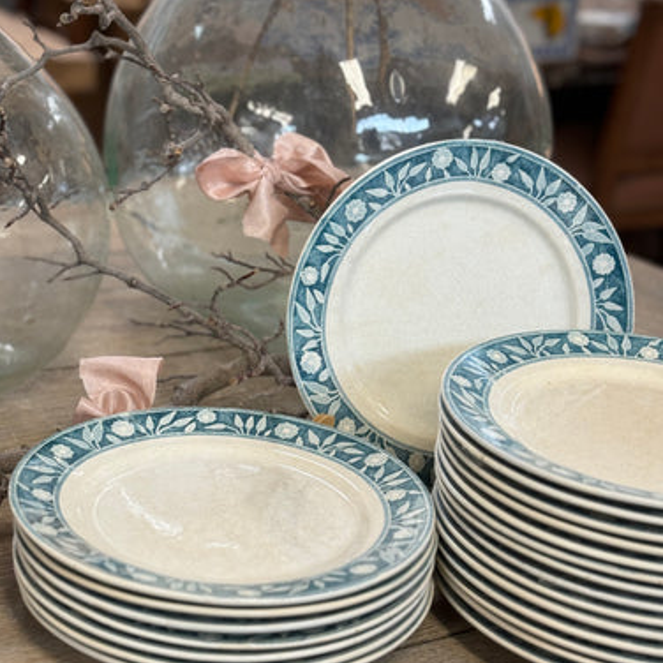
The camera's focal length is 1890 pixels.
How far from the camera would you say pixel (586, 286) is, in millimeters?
1326 mm
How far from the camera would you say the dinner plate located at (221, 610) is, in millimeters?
1002 mm
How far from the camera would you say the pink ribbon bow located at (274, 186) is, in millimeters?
1328 mm
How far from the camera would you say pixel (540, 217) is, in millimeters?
1311 mm
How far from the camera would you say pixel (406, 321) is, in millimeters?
1290 mm
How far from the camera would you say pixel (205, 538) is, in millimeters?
1092 mm
